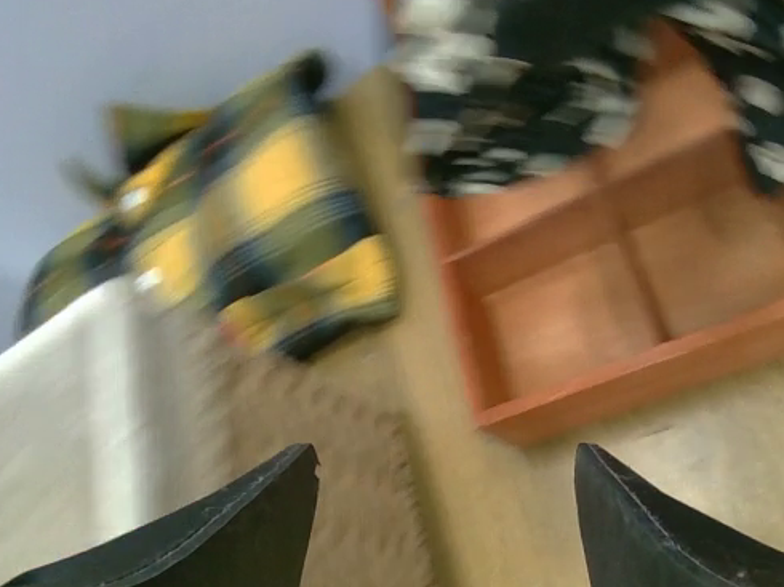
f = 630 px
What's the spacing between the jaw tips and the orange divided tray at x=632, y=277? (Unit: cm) 20.1 centimetres
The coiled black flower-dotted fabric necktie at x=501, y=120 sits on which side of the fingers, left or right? right
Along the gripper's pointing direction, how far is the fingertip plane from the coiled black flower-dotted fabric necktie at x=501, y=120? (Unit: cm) 11.6 centimetres
